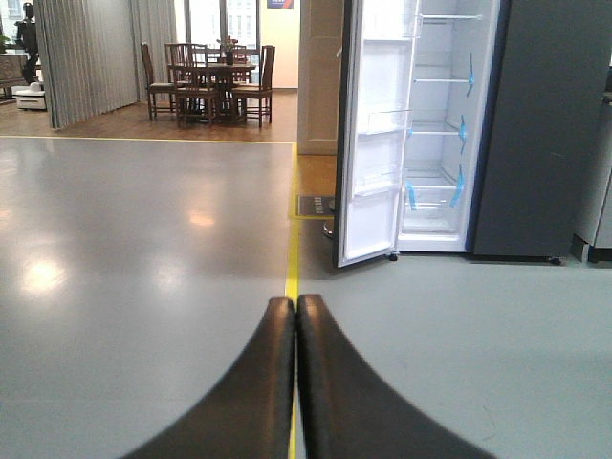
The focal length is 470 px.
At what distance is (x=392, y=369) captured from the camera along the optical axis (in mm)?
1557

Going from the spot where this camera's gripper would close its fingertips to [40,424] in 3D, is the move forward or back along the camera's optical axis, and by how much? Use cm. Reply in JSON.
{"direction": "forward", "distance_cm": 120.2}

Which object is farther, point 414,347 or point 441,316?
point 441,316

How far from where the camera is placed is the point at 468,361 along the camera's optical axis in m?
1.601

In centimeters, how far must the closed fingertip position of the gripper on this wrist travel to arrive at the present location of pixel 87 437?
141.0

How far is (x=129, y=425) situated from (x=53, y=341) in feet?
1.840

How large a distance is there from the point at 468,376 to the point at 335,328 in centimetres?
161.6

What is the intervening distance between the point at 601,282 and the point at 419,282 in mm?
827

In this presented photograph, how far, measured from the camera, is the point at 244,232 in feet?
8.830

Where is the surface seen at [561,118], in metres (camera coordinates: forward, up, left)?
(2.129, 0.404, -1.193)

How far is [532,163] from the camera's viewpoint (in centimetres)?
219.3

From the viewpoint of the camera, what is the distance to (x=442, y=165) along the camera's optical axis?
106.66 inches

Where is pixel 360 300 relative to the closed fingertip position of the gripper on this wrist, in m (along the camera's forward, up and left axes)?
(1.849, -0.355, -0.276)

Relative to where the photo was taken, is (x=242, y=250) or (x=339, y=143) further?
(x=242, y=250)

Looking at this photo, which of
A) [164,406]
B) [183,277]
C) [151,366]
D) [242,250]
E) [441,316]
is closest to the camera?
[164,406]

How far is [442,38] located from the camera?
8.399 feet

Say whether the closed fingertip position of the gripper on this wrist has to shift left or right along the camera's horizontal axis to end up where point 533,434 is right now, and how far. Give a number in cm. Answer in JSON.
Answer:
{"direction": "right", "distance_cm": 65.1}

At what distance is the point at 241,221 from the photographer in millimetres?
2867

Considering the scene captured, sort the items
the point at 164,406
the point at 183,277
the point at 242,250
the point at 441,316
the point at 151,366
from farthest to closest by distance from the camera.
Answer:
the point at 242,250, the point at 183,277, the point at 441,316, the point at 151,366, the point at 164,406

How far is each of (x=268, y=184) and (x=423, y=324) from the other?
2.078 meters

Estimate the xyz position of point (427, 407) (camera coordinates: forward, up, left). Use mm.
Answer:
(1392, -584, -389)

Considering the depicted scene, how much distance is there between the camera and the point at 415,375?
5.025 feet

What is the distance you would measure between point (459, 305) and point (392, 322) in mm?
326

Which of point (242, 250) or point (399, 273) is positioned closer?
point (399, 273)

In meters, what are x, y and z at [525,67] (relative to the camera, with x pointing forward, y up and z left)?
(2.062, 0.610, -0.998)

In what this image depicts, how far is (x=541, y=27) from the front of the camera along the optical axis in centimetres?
201.0

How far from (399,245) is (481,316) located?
633 mm
